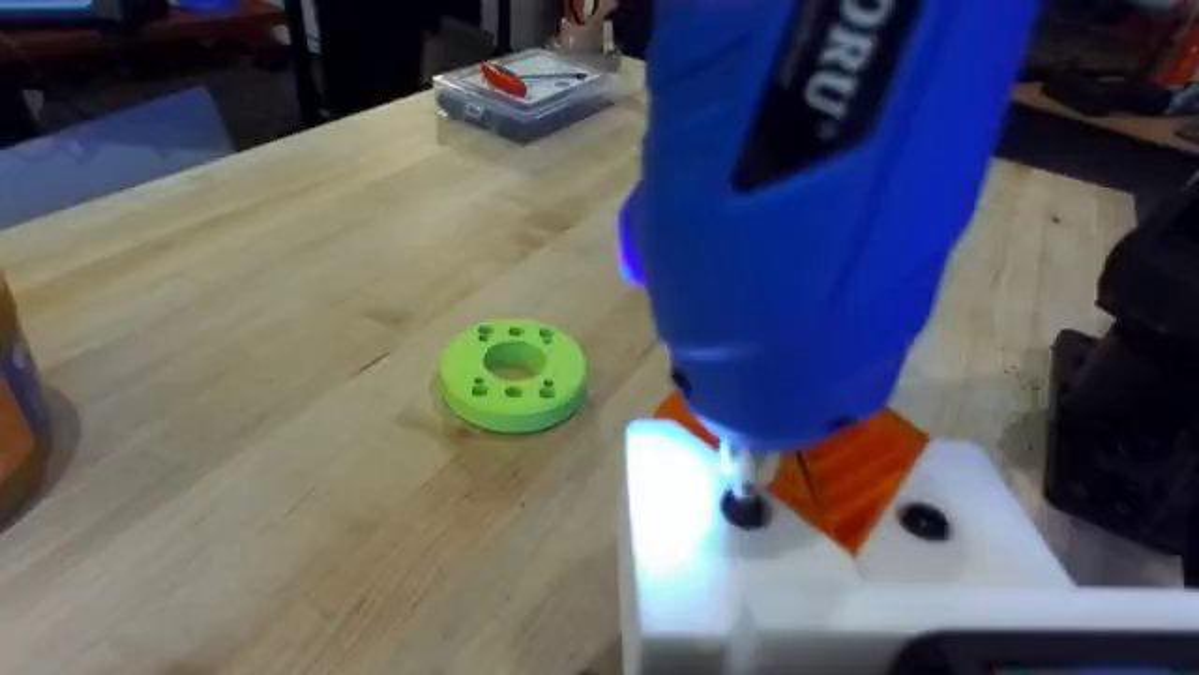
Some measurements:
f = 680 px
the perforated lime disc @ x=514, y=362 physical width: 9 cm.
depth at the perforated lime disc @ x=514, y=362: 43 cm.
